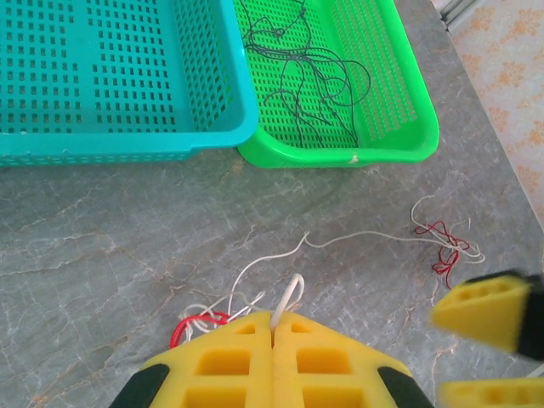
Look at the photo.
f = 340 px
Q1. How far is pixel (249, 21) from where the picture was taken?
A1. The camera is 18in from pixel (249, 21).

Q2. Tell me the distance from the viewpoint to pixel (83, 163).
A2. Looks like 12in.

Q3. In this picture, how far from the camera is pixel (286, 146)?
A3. It's 12in away.

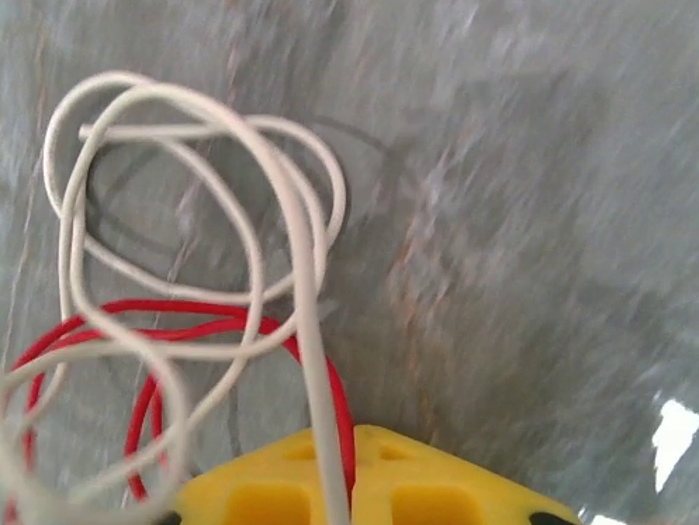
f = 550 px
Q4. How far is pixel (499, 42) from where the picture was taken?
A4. The camera is 3in from pixel (499, 42).

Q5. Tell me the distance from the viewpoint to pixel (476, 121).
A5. Looks like 3in.

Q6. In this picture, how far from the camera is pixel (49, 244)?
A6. It's 4in away.

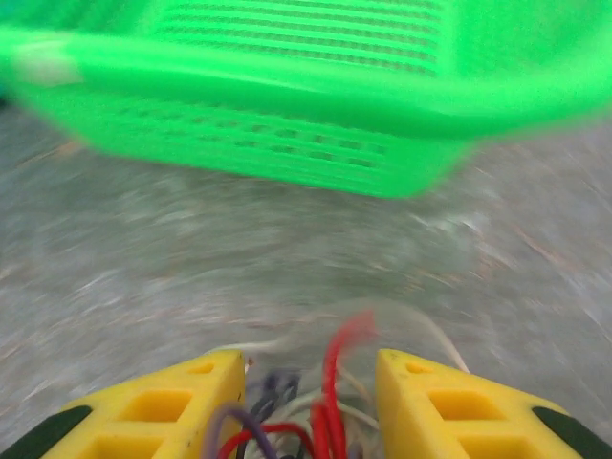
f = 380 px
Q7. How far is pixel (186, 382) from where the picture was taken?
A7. The camera is 3in from pixel (186, 382).

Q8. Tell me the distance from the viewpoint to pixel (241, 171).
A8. Looks like 7in.

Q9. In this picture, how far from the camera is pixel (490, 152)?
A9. It's 7in away.

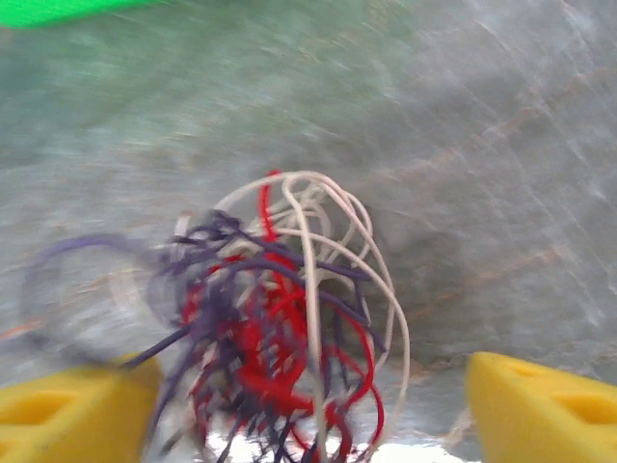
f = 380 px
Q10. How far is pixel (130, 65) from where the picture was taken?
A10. The camera is 7in from pixel (130, 65).

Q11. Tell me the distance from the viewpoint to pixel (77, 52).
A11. Looks like 8in.

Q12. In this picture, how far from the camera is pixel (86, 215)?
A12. It's 7in away.

